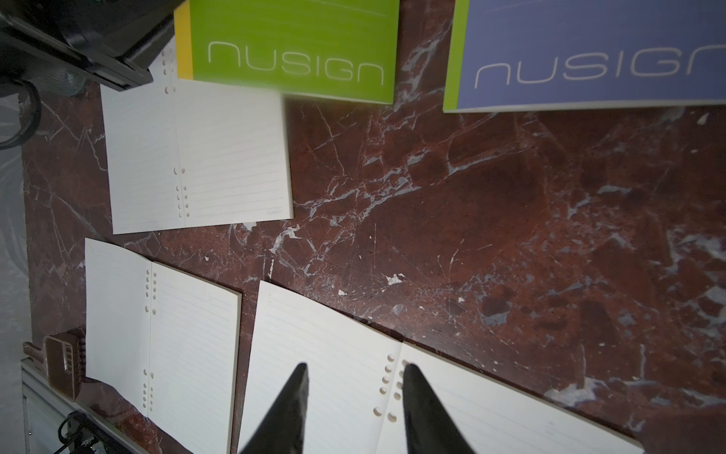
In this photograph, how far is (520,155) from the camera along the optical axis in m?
0.170

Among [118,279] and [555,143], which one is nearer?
[555,143]

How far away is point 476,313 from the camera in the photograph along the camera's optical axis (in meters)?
0.187

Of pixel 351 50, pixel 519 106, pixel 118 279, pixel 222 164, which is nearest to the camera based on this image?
pixel 519 106

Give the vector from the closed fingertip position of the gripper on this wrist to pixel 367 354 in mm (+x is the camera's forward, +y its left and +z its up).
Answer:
(122, -10, -50)

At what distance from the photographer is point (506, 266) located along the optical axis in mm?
177

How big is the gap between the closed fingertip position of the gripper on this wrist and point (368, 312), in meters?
0.126

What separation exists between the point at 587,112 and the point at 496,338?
148 millimetres

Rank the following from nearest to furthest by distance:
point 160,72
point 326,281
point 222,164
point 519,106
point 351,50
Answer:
1. point 519,106
2. point 351,50
3. point 326,281
4. point 222,164
5. point 160,72

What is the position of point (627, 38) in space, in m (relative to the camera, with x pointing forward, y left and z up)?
(0.138, -0.148, 0.096)

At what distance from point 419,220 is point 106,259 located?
440 mm

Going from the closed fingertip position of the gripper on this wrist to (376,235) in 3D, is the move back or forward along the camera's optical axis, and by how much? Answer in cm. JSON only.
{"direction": "forward", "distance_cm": 11.7}

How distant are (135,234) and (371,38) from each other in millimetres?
371

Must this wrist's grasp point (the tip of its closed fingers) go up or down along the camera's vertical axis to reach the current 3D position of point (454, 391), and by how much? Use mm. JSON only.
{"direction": "down", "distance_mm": 65}

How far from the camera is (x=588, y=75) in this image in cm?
14.4

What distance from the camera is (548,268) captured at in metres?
0.168

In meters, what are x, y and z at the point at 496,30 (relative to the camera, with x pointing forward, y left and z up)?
(0.162, -0.090, 0.118)

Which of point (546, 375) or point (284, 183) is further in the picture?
point (284, 183)

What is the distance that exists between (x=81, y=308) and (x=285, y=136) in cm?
46.3

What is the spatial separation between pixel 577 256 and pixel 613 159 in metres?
0.058

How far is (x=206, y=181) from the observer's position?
278mm

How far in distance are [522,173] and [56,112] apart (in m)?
0.640

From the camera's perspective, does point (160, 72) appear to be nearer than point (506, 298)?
No

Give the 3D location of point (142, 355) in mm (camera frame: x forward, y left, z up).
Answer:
(349, 292, -162)

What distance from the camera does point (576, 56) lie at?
0.480 feet

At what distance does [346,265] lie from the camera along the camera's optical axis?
0.225 m

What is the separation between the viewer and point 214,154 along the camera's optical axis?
0.271m
